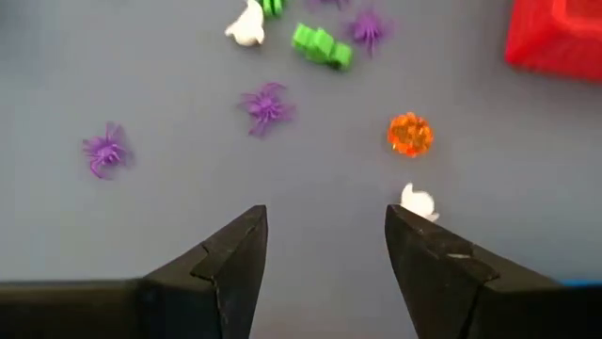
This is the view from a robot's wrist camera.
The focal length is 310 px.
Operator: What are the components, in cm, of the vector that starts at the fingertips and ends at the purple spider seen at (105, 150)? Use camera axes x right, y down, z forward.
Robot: (-12.8, -2.9, 7.4)
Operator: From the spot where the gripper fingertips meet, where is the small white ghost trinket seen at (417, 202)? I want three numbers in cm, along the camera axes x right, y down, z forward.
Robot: (5.2, 0.0, 5.3)
